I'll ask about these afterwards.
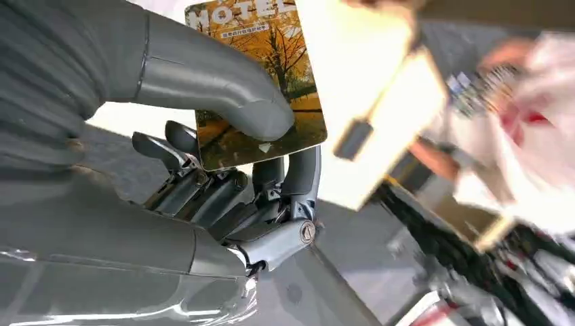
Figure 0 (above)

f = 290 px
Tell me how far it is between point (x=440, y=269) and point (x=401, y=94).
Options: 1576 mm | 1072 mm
1576 mm
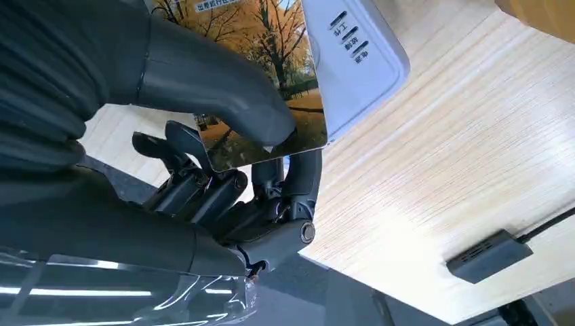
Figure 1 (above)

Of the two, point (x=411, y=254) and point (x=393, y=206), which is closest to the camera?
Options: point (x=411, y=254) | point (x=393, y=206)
point (x=393, y=206)
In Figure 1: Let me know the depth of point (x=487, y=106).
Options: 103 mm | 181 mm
181 mm
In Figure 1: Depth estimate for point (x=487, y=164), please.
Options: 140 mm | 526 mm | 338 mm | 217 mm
217 mm
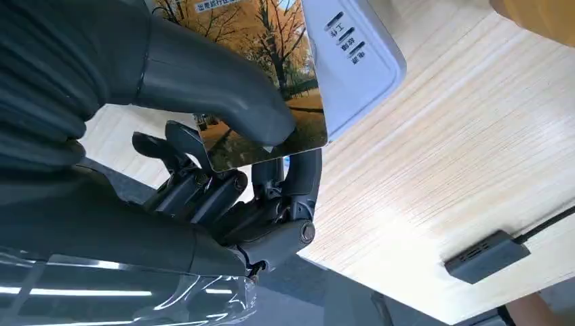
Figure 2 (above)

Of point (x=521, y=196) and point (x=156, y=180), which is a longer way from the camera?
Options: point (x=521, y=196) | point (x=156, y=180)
point (x=521, y=196)
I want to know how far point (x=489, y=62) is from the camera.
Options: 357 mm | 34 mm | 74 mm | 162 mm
162 mm
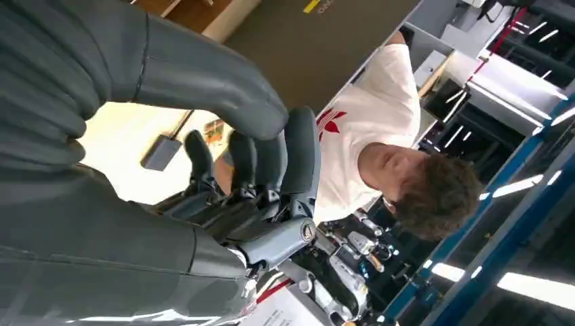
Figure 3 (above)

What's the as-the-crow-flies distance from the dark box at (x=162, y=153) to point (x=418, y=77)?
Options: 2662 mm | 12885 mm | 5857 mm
2662 mm
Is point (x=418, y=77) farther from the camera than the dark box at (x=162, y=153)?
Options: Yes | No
Yes
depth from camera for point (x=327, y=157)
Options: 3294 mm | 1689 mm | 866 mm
866 mm
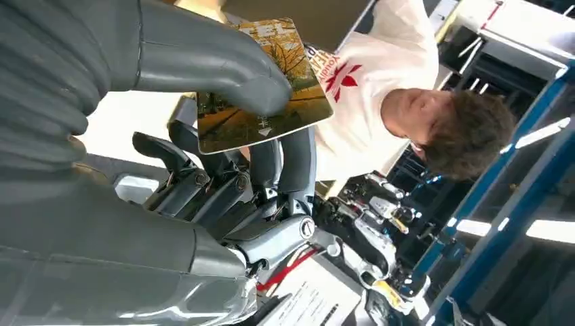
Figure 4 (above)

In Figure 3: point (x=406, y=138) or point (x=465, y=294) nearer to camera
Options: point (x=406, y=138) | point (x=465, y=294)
point (x=406, y=138)
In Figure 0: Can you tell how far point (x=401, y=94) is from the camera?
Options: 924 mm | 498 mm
498 mm
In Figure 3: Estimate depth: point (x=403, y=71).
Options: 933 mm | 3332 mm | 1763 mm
933 mm
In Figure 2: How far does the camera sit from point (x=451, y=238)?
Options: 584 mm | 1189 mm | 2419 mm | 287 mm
287 mm
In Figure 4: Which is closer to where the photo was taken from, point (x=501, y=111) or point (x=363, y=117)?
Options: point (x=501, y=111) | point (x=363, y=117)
point (x=501, y=111)
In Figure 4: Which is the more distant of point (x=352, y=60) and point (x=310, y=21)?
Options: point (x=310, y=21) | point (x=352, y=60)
point (x=352, y=60)
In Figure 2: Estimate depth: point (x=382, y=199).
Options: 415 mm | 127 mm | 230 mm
230 mm
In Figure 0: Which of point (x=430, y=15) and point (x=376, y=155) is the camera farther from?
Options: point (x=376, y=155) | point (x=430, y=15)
point (x=376, y=155)
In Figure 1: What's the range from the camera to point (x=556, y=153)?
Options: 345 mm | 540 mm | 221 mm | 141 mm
221 mm
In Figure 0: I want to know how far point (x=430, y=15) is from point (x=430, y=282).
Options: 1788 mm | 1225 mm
1788 mm
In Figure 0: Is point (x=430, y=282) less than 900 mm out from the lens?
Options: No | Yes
No
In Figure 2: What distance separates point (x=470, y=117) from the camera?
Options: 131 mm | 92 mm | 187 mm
187 mm
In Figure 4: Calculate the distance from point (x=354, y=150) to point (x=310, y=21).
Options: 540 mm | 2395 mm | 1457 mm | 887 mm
540 mm
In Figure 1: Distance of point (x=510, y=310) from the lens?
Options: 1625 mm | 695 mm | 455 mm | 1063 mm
1625 mm
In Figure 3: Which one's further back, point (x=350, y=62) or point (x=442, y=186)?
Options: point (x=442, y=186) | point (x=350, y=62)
point (x=442, y=186)
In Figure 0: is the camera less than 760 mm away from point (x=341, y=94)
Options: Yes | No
Yes
